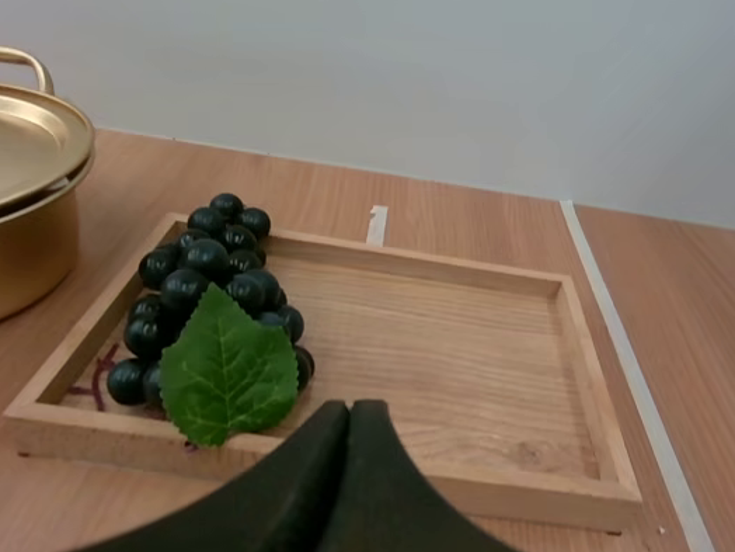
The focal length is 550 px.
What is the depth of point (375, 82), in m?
0.438
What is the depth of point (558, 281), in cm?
35.0
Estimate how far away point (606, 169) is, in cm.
47.6
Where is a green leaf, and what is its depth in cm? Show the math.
Pixel: (226, 368)
Edge pixels: (186, 437), (266, 325)
Size in pixels = √((266 − 186)² + (437 − 325)²) = 138 px
Actual size ≈ 5.2 cm
Depth = focal length × actual size / size in pixels = 550 × 5.2 / 138 = 20.7 cm
